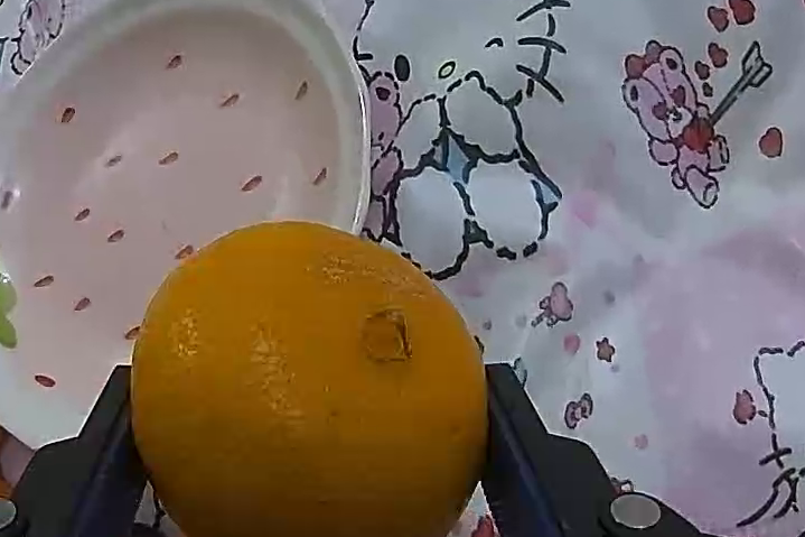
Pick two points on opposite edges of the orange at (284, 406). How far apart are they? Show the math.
True size ~ 5.2 cm
Opposite edges: (131, 406), (486, 406)
Apparent size = 486 - 131 = 355 px
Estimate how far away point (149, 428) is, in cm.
9.6
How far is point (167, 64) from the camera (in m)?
0.29
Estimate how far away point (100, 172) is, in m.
0.29
